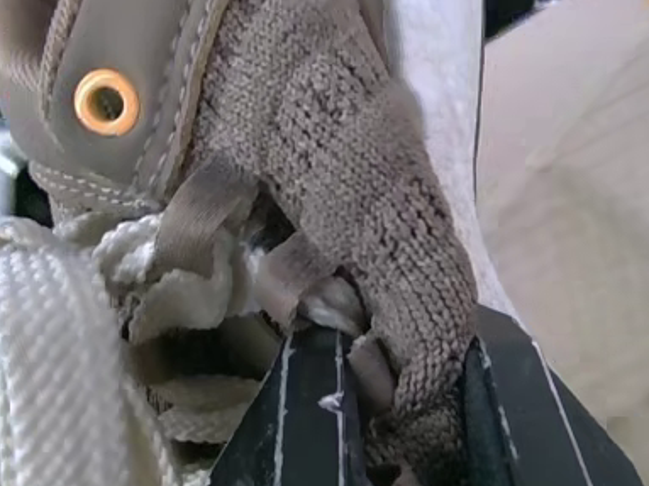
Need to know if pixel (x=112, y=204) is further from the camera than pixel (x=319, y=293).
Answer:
yep
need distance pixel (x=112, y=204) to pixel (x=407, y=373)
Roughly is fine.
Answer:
~6 centimetres
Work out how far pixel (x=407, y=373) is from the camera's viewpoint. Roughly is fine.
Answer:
~8 centimetres
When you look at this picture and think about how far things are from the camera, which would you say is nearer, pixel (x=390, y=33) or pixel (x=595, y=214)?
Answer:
pixel (x=390, y=33)
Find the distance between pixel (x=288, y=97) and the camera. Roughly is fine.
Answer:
~9 centimetres
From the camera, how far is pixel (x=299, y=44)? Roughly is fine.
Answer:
~9 centimetres
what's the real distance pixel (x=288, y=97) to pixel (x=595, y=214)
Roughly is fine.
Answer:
~42 centimetres
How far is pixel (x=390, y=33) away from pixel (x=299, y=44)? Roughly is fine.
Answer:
~3 centimetres
